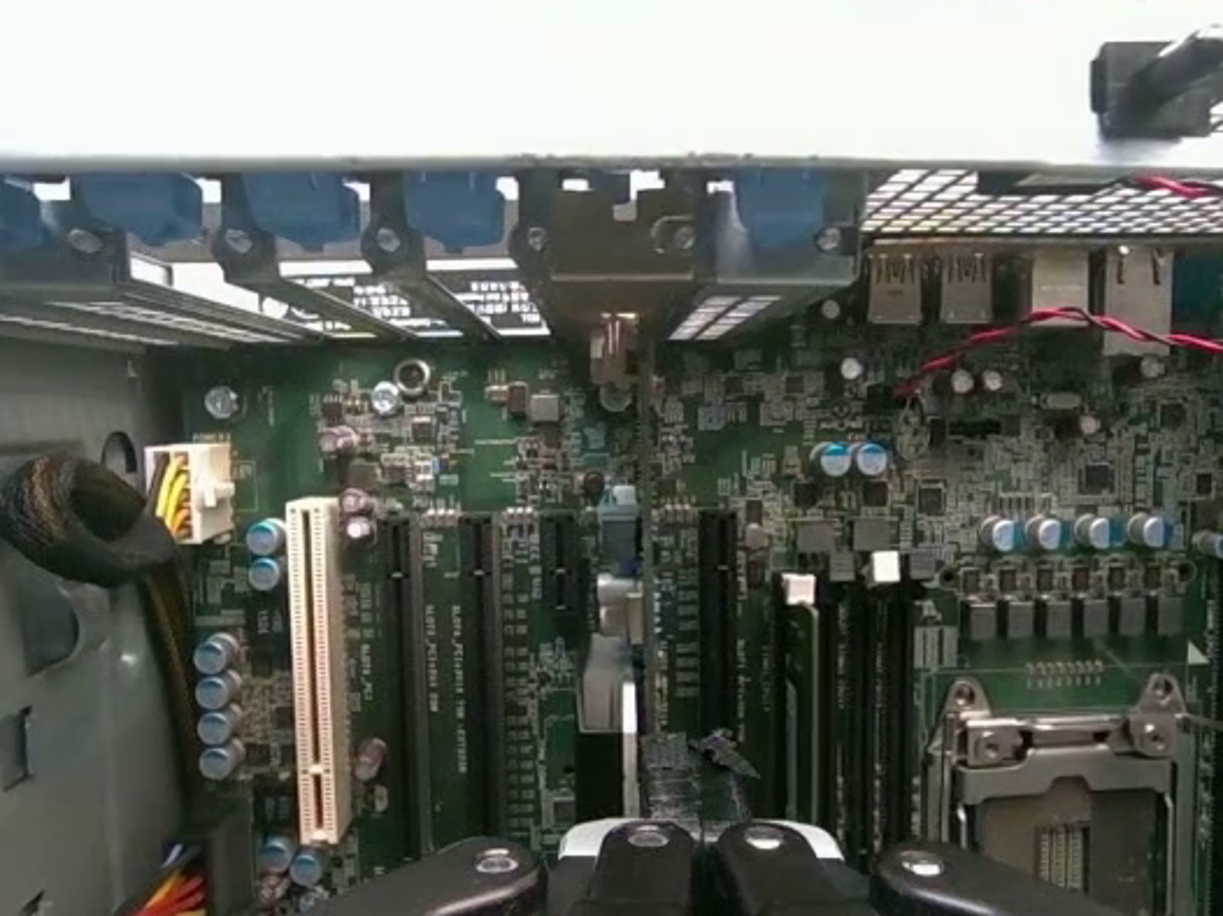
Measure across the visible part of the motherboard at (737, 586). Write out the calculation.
Real size ≈ 27.3 cm
Edges: (198, 578), (1218, 594)
Size in the image = √((1218 − 198)² + (594 − 578)²) = 1020 px
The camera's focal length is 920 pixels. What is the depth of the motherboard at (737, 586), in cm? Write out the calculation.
Depth = focal length × real size ÷ size in the image = 920 × 27.3 ÷ 1020 = 24.6 cm
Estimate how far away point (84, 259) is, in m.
0.12
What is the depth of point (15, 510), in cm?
16.9
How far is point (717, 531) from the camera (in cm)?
23.3
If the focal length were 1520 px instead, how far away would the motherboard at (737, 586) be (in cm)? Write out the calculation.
Depth = focal length × real size ÷ size in the image = 1520 × 27.3 ÷ 1020 = 40.7 cm
